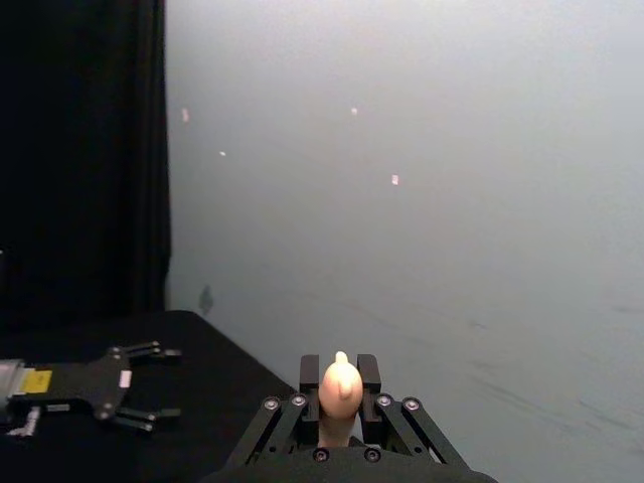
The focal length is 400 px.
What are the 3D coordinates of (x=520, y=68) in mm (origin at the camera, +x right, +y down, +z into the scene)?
(188, -162, 367)

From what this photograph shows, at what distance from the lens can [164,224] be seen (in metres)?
0.99

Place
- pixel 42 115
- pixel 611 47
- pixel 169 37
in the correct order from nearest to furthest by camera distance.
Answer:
1. pixel 611 47
2. pixel 42 115
3. pixel 169 37

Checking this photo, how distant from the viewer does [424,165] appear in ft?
1.48

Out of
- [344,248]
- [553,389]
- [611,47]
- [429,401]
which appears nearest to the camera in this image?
[611,47]

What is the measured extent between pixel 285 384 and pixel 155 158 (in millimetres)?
638

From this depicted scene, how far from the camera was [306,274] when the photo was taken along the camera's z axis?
2.032ft

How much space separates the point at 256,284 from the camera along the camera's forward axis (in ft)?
2.39

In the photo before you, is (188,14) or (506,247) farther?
(188,14)

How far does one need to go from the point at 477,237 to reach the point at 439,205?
0.06 metres

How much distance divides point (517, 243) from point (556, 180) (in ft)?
0.22

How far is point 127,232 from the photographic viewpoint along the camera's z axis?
0.98m

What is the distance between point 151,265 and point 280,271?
484 millimetres

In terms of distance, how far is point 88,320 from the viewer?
0.97m

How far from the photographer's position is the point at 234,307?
792 millimetres

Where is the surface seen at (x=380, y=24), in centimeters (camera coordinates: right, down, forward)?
(7.5, -26.6, 48.2)

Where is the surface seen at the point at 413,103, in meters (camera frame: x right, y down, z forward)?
(0.107, -0.160, 0.455)

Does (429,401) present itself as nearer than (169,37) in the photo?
Yes

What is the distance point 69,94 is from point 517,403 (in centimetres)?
100.6

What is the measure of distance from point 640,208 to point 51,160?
3.340ft

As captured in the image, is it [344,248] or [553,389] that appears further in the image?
[344,248]

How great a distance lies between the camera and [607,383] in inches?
13.11

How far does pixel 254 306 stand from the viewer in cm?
74.0
